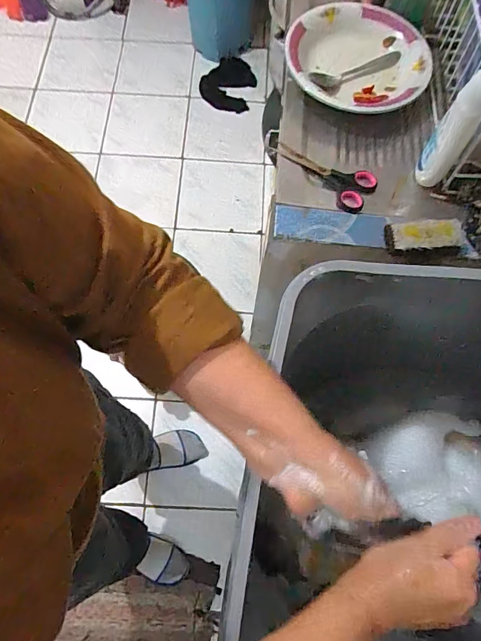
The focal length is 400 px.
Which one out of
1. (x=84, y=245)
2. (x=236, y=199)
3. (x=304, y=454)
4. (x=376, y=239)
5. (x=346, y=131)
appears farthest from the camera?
(x=236, y=199)

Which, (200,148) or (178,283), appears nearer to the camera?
(178,283)

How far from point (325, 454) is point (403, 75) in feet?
1.947

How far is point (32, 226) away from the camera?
0.696ft

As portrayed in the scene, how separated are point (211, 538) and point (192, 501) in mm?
113

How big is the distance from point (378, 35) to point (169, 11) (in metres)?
1.503

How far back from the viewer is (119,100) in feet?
5.665

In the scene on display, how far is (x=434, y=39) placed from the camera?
659 millimetres

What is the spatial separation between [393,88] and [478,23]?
0.381 ft

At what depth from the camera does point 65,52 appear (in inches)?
74.24

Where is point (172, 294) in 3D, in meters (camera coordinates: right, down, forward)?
(-0.045, -0.016, 0.274)

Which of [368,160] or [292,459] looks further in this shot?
[368,160]

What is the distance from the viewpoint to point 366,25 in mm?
657

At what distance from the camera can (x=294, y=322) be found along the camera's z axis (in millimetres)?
432

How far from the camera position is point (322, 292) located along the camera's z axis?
416 millimetres

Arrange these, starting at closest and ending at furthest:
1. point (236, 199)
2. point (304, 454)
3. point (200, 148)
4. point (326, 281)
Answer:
point (304, 454) < point (326, 281) < point (236, 199) < point (200, 148)

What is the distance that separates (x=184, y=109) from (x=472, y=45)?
1.325m

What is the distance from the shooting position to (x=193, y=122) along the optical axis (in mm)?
1692

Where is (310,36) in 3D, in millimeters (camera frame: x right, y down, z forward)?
(106, -418, 640)

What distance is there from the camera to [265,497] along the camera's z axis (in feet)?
1.924

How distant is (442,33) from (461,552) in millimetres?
718

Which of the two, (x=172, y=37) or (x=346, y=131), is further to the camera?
(x=172, y=37)

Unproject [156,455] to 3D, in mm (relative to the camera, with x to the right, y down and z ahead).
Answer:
(-243, 399, 1122)
